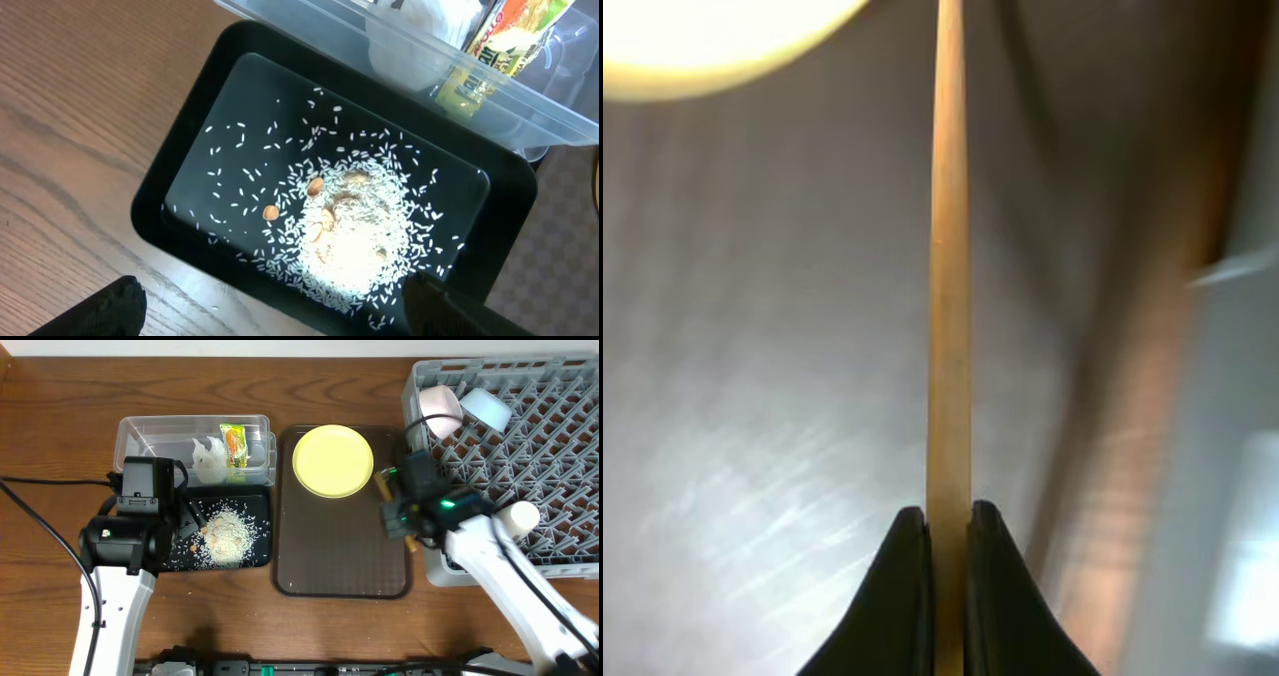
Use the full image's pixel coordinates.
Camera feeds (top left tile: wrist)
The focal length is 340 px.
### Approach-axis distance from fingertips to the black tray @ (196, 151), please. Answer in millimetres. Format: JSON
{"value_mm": 197}

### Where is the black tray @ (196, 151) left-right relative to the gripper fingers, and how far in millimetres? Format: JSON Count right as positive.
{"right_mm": -64}

